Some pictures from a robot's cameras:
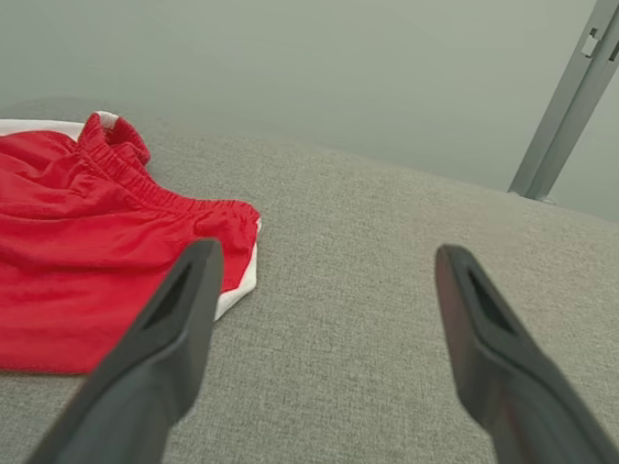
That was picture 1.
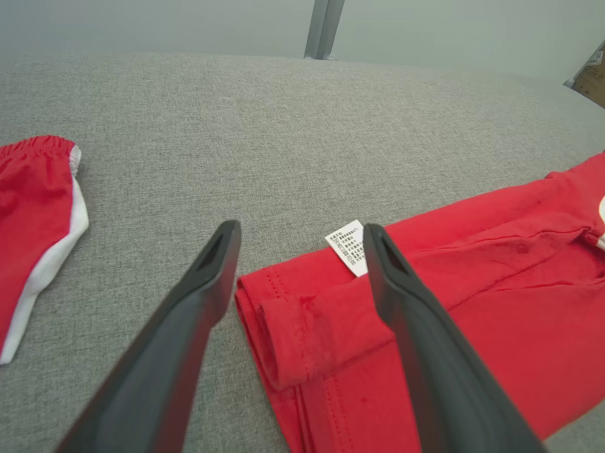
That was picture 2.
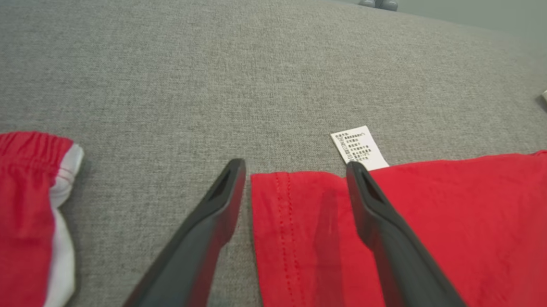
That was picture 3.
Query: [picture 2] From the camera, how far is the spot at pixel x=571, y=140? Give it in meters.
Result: 0.338
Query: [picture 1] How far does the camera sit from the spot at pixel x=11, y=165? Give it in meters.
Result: 0.312
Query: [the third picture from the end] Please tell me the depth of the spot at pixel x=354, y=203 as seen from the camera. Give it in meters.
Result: 0.392
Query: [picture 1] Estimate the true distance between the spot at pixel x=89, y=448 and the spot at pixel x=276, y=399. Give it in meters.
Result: 0.180
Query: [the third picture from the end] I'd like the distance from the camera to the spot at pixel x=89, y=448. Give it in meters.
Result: 0.066
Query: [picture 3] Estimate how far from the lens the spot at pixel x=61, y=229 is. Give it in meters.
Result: 0.088
